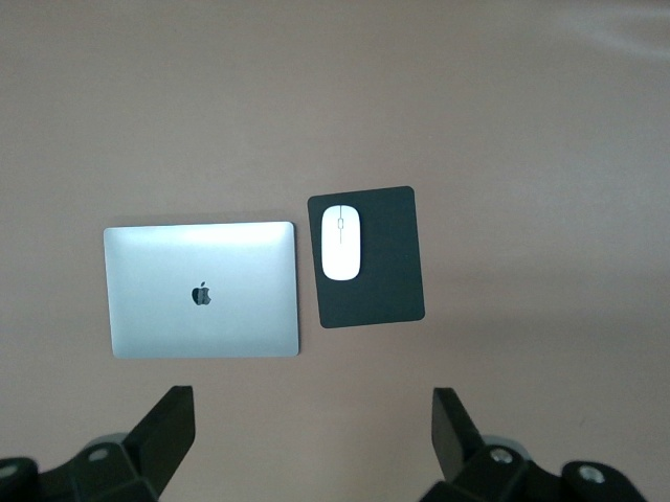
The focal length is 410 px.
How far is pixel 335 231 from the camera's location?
2.040 feet

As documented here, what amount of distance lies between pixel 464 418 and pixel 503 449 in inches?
0.62

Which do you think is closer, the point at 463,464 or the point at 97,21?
the point at 463,464

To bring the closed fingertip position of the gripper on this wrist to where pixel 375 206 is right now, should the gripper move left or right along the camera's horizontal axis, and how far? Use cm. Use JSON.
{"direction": "right", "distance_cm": 6.7}

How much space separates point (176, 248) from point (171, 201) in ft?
0.246

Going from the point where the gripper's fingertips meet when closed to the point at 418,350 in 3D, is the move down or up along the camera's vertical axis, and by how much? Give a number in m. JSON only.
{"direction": "down", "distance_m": 0.088}

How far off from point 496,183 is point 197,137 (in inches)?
18.35

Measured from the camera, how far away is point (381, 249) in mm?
628

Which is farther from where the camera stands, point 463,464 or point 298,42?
point 298,42

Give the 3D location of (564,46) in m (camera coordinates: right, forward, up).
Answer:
(0.336, 0.597, 0.311)

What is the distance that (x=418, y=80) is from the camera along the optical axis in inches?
23.96

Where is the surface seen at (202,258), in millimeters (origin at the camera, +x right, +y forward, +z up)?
(-213, 635, -5)

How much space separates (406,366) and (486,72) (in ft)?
1.528

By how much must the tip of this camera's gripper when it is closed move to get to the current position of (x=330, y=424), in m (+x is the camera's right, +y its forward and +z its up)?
(-0.003, 0.490, -0.210)

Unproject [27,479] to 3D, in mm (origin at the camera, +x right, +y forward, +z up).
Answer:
(-74, 96, -53)

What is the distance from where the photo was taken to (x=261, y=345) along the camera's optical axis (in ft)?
2.110

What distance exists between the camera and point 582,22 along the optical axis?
59.4 centimetres

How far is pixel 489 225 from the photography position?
2.034ft

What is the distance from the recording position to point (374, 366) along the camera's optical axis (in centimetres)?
64.4

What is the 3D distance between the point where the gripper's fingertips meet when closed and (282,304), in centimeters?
47.8

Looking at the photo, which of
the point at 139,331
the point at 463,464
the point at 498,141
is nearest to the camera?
the point at 463,464

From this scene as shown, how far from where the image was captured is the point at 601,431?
2.086 feet

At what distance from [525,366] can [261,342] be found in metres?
0.417

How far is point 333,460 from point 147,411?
0.317 metres

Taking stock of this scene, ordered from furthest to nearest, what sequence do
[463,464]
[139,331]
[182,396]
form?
[139,331]
[182,396]
[463,464]

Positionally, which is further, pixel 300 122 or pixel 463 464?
pixel 300 122

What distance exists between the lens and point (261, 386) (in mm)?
654
